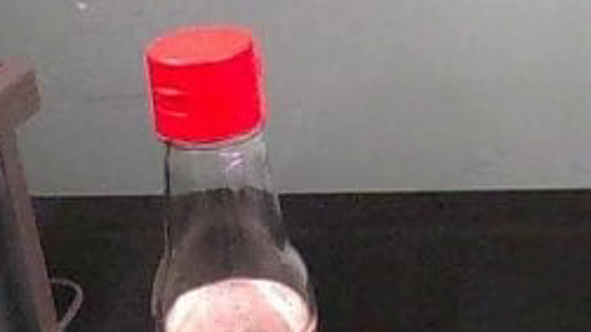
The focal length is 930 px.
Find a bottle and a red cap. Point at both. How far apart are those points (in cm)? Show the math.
Bottle: pixel (231, 302), depth ~ 25.2 cm
Red cap: pixel (201, 67), depth ~ 23.5 cm
Difference across the image ~ 6.4 cm
Depth difference = 25.2 - 23.5 = 1.7 cm
Straight-line distance = sqrt(difference across the image**2 + depth difference**2) = sqrt(6.4**2 + 1.7**2) = 6.6 cm
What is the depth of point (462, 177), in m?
0.837
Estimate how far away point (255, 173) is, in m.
0.252
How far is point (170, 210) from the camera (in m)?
0.260
